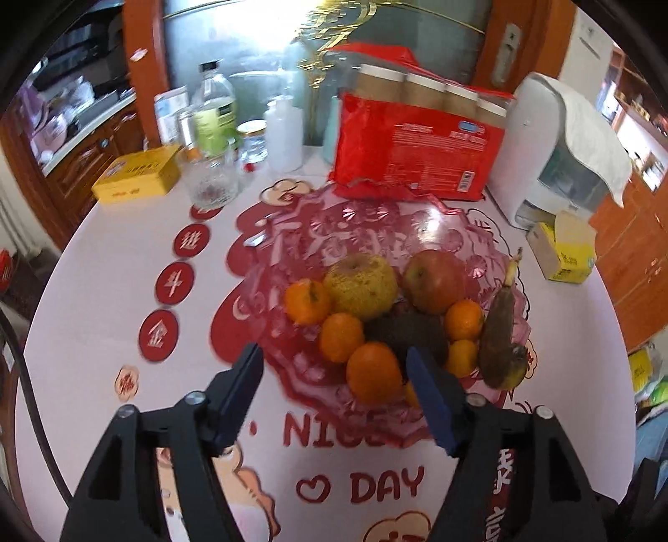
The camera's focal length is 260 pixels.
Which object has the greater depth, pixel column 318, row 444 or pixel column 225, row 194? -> Pixel column 225, row 194.
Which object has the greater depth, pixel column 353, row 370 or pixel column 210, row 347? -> Pixel column 210, row 347.
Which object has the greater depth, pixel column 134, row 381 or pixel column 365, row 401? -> Pixel column 134, row 381.
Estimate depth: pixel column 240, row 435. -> 188 millimetres.
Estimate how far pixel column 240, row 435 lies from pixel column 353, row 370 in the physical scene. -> 123 millimetres.
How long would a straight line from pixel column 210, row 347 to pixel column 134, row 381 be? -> 101 millimetres.
